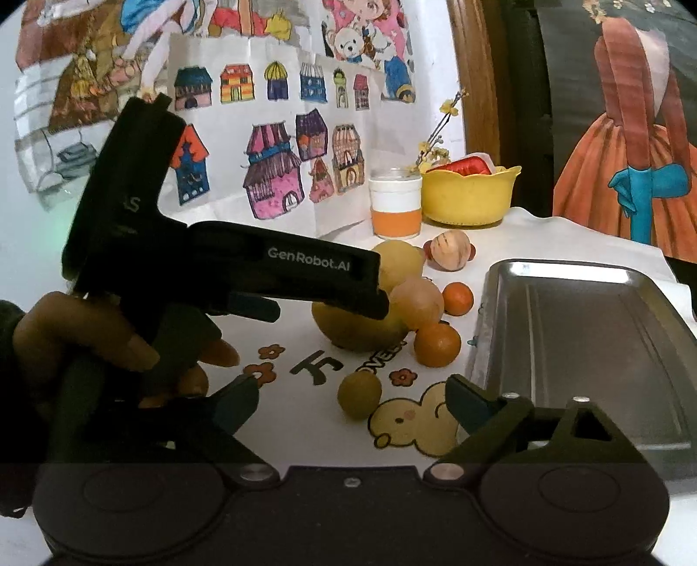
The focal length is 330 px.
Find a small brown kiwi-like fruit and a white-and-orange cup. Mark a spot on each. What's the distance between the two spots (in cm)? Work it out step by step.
Small brown kiwi-like fruit: at (359, 394), depth ≈ 17.9 cm
White-and-orange cup: at (395, 189), depth ≈ 45.8 cm
Difference across the image ≈ 22.4 cm
Depth difference = 45.8 − 17.9 = 27.9 cm
Distance = √(difference across the image² + depth difference²) = √(22.4² + 27.9²) = 35.8 cm
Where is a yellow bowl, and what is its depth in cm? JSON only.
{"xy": [453, 199], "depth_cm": 48.5}
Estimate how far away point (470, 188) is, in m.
0.46
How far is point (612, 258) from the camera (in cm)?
36.5
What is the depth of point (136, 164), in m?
0.10
